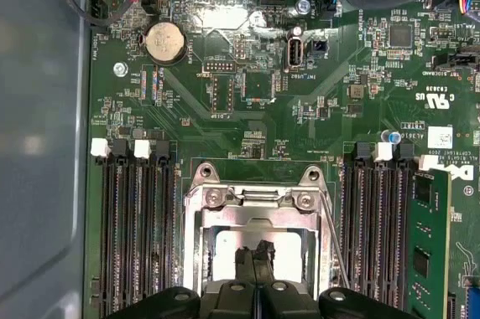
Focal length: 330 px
Question: To grasp the coin battery at column 164, row 43, what opening width is needed? Report lengths in mm.
Answer: 23mm.

Question: Please compute the straight-line distance between the coin battery at column 164, row 43 and the green memory stick at column 426, row 247. Report lengths in mm.
Answer: 160mm.

Question: For this image, determine the depth of the cpu at column 223, row 250. Report lengths in mm.
Answer: 165mm.

Question: Tell me the distance between the camera and the coin battery at column 164, row 43. Report lengths in mm.
Answer: 169mm.

